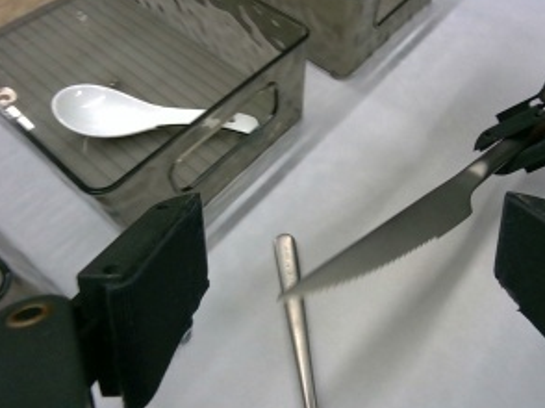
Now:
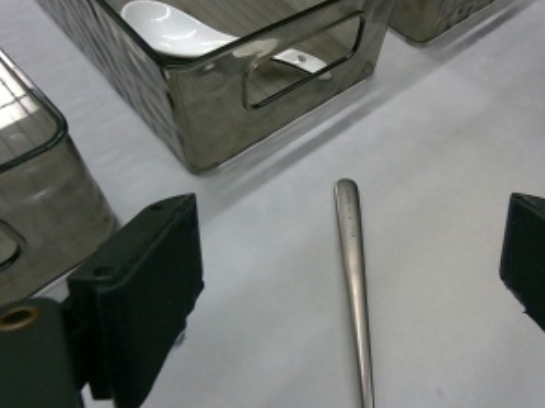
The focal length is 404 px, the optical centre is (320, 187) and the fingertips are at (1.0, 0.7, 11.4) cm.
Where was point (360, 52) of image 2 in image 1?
[280, 113]
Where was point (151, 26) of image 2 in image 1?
[83, 112]
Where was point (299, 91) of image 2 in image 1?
[230, 158]
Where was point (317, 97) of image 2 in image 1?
[251, 153]
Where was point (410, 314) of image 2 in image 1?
[349, 353]
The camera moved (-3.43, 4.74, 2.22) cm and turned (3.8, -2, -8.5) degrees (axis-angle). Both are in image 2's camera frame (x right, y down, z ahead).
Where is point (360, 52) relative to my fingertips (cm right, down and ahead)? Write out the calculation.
In image 1: (280, 113)
Lens distortion: small
Corrected for the turn = (280, 113) rotated by (-3.8, 2, 8.5) degrees = (304, 136)
Shift in y = 136 - 52 = 84 px
Pixels from centre = 136 - 187 = -51 px
Depth = (focal length * move down - pixels from centre * move ahead) / shift = (404 * 4.74 - (-51) * 2.22) / 84 = (1914.96 - (-113.22)) / 84 = 2028.18 / 84 = 24.1 cm
Right of the camera = (x - centre x) * depth / focal length = (360 - 320) * 24.1 / 404 = 2.4 cm
Down from the camera = (y - centre y) * depth / focal length = (52 - 187) * 24.1 / 404 = -8.1 cm
From the fingertips = (right, down, depth) - fingertips = (2.4, -8.1, 24.1) - (1.0, 0.7, 11.4) = (1.4, -8.8, 12.7) cm
Between the fingers? no
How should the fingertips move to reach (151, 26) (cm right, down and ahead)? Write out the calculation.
In image 1: (83, 112)
Lens distortion: small
Corrected for the turn = (83, 112) rotated by (-3.8, 2, 8.5) degrees = (116, 109)
Shift in y = 109 - 26 = 83 px
Pixels from centre = 109 - 187 = -78 px
Depth = (focal length * move down - pixels from centre * move ahead) / shift = (404 * 4.74 - (-78) * 2.22) / 83 = (1914.96 - (-173.16)) / 83 = 2088.12 / 83 = 25.2 cm
Right of the camera = (x - centre x) * depth / focal length = (151 - 320) * 25.2 / 404 = -10.5 cm
Down from the camera = (y - centre y) * depth / focal length = (26 - 187) * 25.2 / 404 = -10.0 cm
From the fingertips = (right, down, depth) - fingertips = (-10.5, -10.0, 25.2) - (1.0, 0.7, 11.4) = (-11.5, -10.7, 13.8) cm
Between the fingers? no
